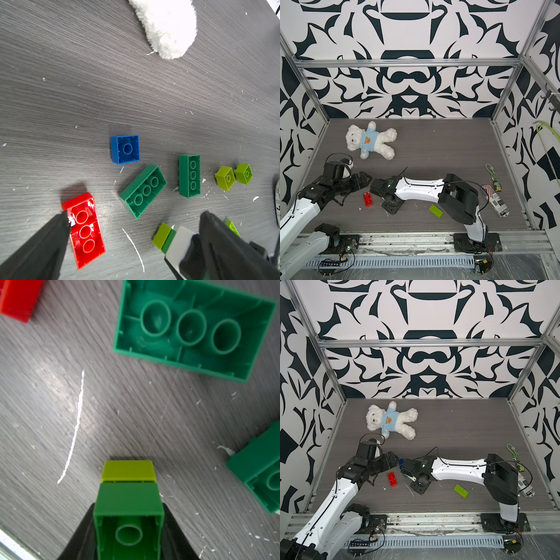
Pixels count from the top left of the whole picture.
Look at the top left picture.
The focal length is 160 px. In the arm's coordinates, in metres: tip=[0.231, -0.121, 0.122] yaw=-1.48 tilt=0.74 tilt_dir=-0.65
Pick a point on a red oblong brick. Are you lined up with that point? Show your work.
Red oblong brick: pixel (85, 230)
Where the gripper would land, going straight down: (84, 184)
Offset right in the picture ~ -0.003 m
Offset up in the picture ~ -0.042 m
Picture right, in the arm's axes = (cos(yaw), sin(yaw)) = (cos(-1.48), sin(-1.48)) = (0.091, -0.996)
Picture up, in the arm's axes = (-sin(yaw), cos(yaw)) = (0.996, 0.091)
Move = offset right * picture right + offset up * picture up = -0.003 * (0.091, -0.996) + (-0.042) * (0.996, 0.091) = (-0.042, -0.001) m
New position = tip + move = (0.231, -0.121) + (-0.042, -0.001) = (0.189, -0.122) m
Distance to move = sqrt((-0.042)**2 + (-0.001)**2) = 0.042 m
Lined up (within 0.02 m)? 0.042 >= 0.02, so no
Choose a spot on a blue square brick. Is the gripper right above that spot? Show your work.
Blue square brick: pixel (125, 148)
Where the gripper would land, going straight down: (84, 184)
Offset right in the picture ~ 0.048 m
Offset up in the picture ~ 0.039 m
Picture right, in the arm's axes = (cos(yaw), sin(yaw)) = (cos(-1.48), sin(-1.48)) = (0.091, -0.996)
Picture up, in the arm's axes = (-sin(yaw), cos(yaw)) = (0.996, 0.091)
Move = offset right * picture right + offset up * picture up = 0.048 * (0.091, -0.996) + 0.039 * (0.996, 0.091) = (0.043, -0.044) m
New position = tip + move = (0.231, -0.121) + (0.043, -0.044) = (0.274, -0.165) m
Distance to move = sqrt(0.043**2 + (-0.044)**2) = 0.062 m
Lined up (within 0.02 m)? 0.062 >= 0.02, so no
